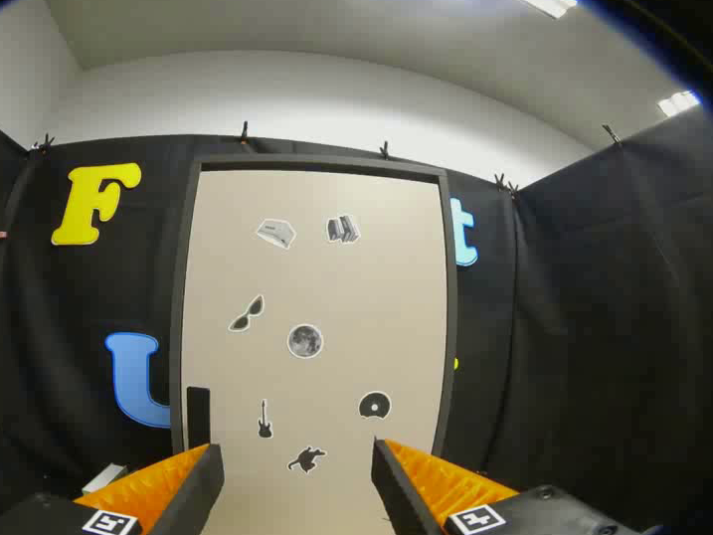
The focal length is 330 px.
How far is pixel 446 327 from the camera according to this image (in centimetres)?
40.6

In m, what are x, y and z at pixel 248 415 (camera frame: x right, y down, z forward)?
(-0.121, 0.195, 0.325)

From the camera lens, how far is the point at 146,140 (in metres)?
0.827

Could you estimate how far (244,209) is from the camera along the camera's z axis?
38.2cm

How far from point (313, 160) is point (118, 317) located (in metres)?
0.708

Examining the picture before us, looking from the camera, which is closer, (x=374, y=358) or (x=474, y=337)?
(x=374, y=358)

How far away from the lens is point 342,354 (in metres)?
0.369

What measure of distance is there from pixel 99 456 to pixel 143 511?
37.73 inches

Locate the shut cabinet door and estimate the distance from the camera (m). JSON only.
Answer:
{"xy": [314, 365], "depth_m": 0.358}

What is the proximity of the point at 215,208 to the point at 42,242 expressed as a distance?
0.785 metres

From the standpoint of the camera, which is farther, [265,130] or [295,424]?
[265,130]

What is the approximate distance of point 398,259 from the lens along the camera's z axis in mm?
412

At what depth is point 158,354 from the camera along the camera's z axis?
71.3 cm

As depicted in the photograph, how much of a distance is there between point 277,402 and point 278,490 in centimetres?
14.4

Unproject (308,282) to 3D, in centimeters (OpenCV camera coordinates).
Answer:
(-5.6, 2.0, 37.9)

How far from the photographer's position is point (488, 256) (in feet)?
3.446

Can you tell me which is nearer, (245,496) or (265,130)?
(245,496)

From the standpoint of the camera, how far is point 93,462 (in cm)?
53.0
